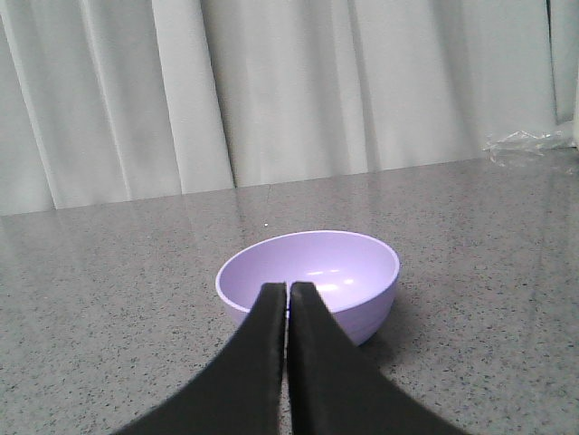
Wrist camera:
what depth is pixel column 234, row 321 at
1. 12.0 inches 2. 22.7 inches
1
Range to pixel column 548, row 320?
1. 22.5 inches 2. 39.2 inches 3. 12.9 inches 4. 7.4 inches
3
Pixel column 245, row 267 is how far from the camera?
1. 38.1 inches 2. 23.4 inches 3. 8.8 inches 4. 14.4 inches
4
What's the distance between pixel column 52, row 416 and pixel column 467, row 339?
1. 31.7 inches 2. 53.1 inches 3. 11.2 inches 4. 18.9 inches
3
distance from camera to pixel column 52, row 416?
1. 11.8 inches 2. 5.5 inches
1
Depth-wise, pixel column 129, row 294 or pixel column 77, row 361: which comes first?
1. pixel column 77, row 361 2. pixel column 129, row 294
1
How much is the distance from pixel column 234, row 321 to pixel column 548, row 320?
1. 8.8 inches 2. 31.0 inches 3. 4.7 inches 4. 16.6 inches
1
Report the depth value at pixel column 467, row 339.
1. 12.6 inches 2. 4.1 inches 3. 22.1 inches 4. 7.2 inches
1
